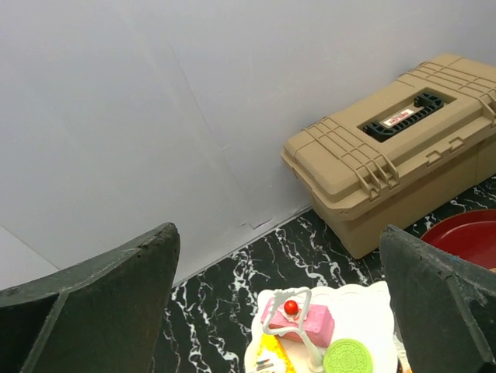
1. Horizontally speaking, does the green round cookie need to move left or right to be in the middle of the image?
Left
2. If the goal is clearance from the pink cake, is the correct sideways move for the gripper right or left?
Left
